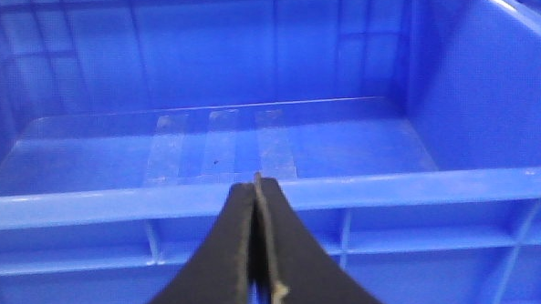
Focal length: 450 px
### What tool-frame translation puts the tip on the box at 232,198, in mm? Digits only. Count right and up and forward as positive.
-6, 13, -12

